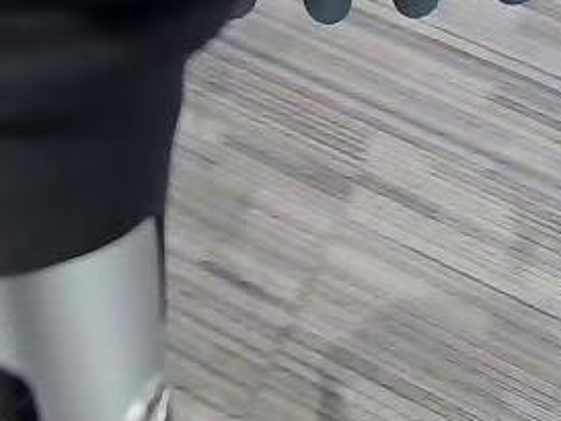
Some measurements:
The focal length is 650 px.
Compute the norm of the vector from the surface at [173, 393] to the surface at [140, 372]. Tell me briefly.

48.1 centimetres

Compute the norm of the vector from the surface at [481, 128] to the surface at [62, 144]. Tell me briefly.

57.9 centimetres

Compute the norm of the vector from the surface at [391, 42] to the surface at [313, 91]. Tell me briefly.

9.5 centimetres

